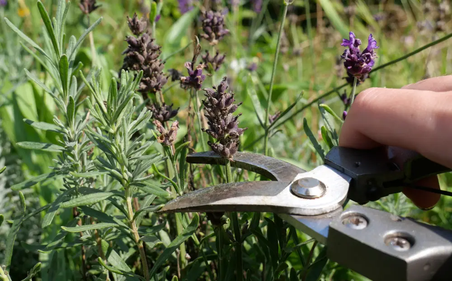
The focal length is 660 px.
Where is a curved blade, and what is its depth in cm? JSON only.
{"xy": [237, 199], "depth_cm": 26.2}
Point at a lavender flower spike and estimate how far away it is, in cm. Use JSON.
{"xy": [358, 58], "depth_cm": 31.8}
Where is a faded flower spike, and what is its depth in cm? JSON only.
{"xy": [222, 120], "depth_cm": 28.7}
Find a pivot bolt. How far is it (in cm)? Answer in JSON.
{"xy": [308, 188], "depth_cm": 27.2}
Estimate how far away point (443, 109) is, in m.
0.253
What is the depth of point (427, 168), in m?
0.280
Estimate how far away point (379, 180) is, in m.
0.283
